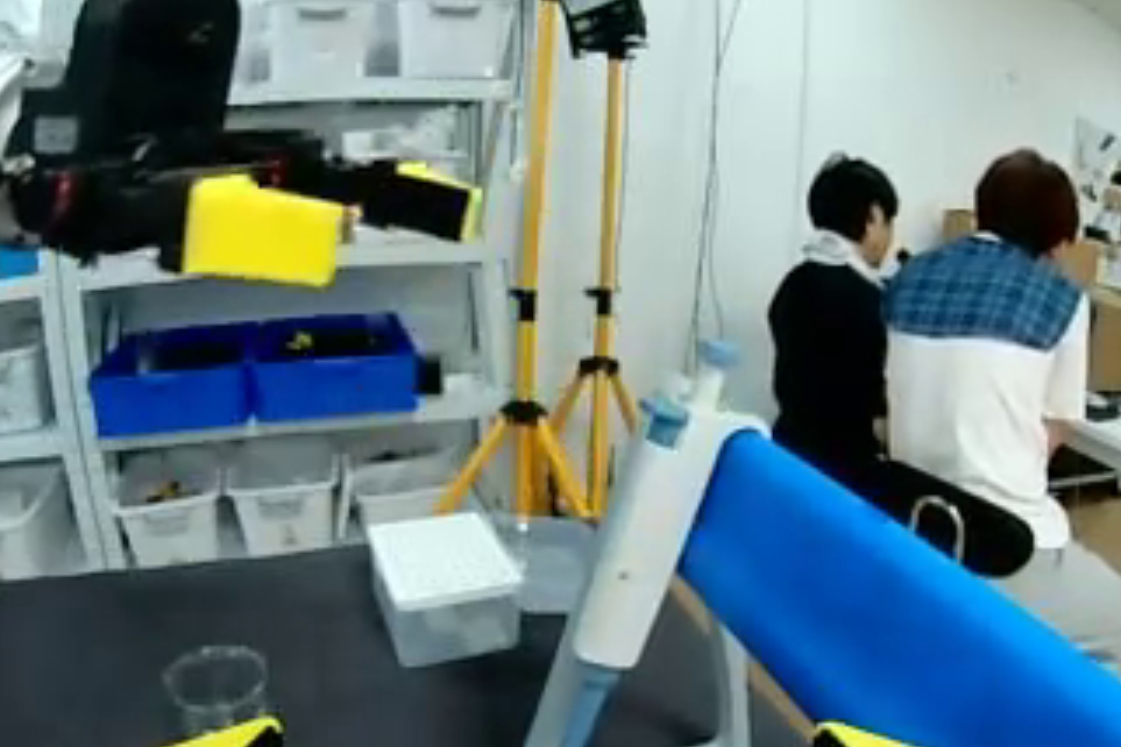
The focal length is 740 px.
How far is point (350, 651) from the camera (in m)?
0.576
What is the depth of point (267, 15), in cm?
151.2
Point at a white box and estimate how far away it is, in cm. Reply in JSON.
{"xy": [445, 588], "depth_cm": 55.4}
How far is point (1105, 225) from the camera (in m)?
3.226
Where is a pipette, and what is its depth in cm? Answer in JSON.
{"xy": [623, 553], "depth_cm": 29.8}
